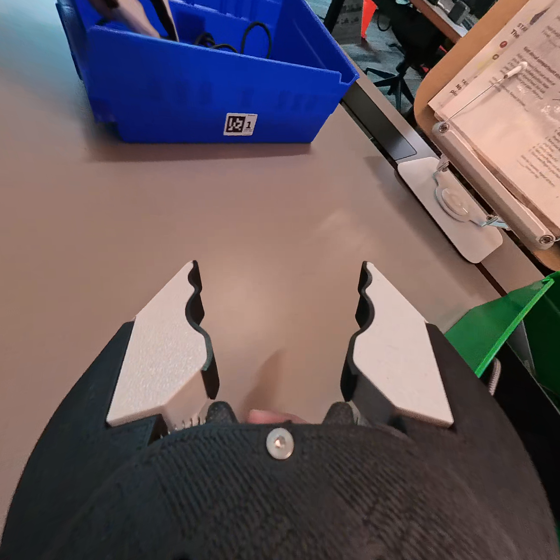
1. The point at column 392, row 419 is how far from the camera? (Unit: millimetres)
62
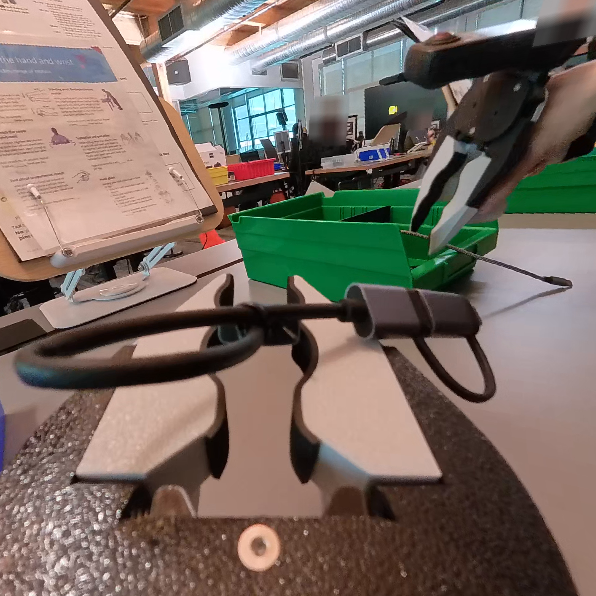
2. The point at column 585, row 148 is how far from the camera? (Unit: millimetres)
355
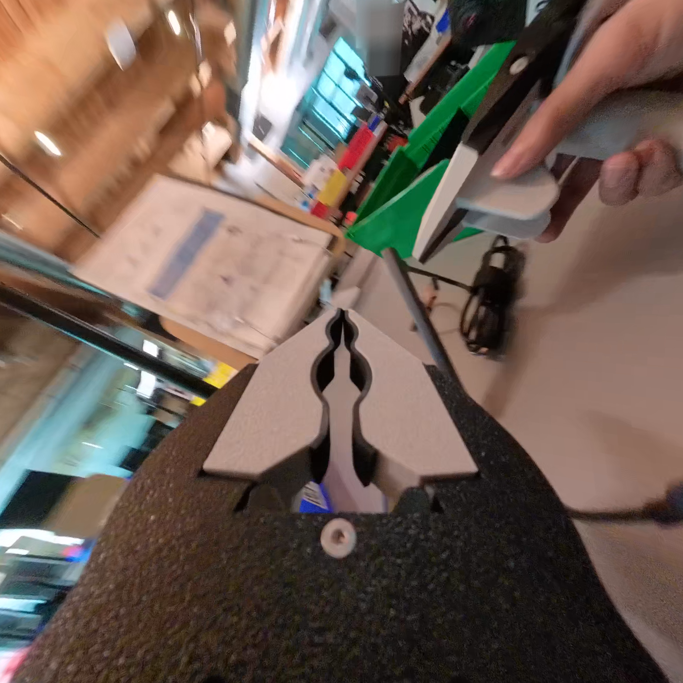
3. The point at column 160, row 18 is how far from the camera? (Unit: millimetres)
3436
